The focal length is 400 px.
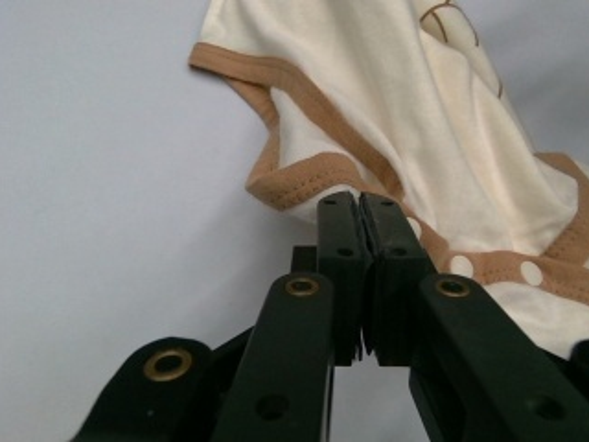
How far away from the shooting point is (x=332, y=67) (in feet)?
0.535

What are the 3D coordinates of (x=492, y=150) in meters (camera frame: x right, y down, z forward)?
(0.079, -0.028, 0.153)

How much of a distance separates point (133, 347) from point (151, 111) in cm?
10.3

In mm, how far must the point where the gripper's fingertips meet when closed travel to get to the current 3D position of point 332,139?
50

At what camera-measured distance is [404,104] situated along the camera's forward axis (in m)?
0.142

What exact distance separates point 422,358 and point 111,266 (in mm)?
110

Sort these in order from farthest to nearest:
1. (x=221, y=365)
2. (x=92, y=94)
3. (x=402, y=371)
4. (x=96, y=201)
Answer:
(x=92, y=94) → (x=96, y=201) → (x=402, y=371) → (x=221, y=365)

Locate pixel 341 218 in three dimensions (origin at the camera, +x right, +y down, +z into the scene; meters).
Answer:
(0.011, -0.001, 0.095)

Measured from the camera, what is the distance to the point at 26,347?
0.125 metres

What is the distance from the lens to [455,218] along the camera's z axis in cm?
13.1

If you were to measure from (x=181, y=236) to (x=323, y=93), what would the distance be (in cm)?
7.6

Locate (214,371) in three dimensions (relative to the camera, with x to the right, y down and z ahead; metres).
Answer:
(-0.012, 0.023, 0.063)

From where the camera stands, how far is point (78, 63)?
0.633 feet

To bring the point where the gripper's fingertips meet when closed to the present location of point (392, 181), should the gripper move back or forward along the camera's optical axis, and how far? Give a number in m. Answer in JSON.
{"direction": "forward", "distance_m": 0.028}

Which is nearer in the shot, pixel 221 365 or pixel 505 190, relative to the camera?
pixel 221 365

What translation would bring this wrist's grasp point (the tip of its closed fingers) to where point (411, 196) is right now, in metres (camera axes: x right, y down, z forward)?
(0.021, -0.010, 0.024)

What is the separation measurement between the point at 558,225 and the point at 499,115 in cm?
4.9

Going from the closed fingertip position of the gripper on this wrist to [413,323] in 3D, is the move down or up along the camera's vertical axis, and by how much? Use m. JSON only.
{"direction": "down", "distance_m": 0.018}

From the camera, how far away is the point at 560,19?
258 millimetres

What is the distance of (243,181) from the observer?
0.164m

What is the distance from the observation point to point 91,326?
129mm

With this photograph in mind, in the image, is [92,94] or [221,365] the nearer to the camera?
[221,365]

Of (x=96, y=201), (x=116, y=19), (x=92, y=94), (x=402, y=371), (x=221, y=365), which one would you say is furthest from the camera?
(x=116, y=19)

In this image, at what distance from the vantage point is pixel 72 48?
198 mm

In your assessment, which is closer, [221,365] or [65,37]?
[221,365]

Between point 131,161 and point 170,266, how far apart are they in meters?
0.051

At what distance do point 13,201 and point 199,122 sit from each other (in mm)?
75
